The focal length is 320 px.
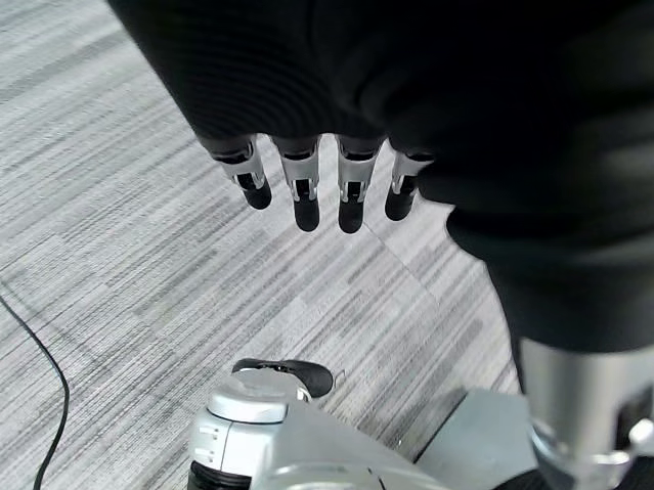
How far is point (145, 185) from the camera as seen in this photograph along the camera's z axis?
1.917 ft

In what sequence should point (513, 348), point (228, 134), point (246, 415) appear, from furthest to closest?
point (246, 415), point (228, 134), point (513, 348)

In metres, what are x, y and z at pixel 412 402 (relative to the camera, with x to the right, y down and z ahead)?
(0.170, 0.313, 0.610)

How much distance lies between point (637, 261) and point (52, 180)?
0.724 m

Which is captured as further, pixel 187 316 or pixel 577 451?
pixel 187 316

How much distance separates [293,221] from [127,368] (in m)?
0.373

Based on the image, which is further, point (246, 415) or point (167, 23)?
point (246, 415)

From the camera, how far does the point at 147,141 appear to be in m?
0.606

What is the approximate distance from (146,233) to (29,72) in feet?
1.189

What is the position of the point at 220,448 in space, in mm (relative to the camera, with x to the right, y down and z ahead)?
(-82, 157, 239)

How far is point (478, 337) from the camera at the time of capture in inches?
27.13

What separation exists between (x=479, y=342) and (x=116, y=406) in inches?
27.34

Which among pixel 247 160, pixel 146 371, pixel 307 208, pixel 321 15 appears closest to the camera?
pixel 321 15

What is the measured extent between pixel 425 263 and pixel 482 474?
38.9 centimetres

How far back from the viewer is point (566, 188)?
1.78 inches

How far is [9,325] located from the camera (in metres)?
0.485

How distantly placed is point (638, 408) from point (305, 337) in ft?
1.807

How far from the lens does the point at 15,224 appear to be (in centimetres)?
52.1

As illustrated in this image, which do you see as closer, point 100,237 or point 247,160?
point 247,160

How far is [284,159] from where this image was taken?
147 mm

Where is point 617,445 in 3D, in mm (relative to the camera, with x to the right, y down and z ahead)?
(67, 46, 69)

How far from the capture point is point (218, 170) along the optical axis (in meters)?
0.623

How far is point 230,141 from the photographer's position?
0.110 meters
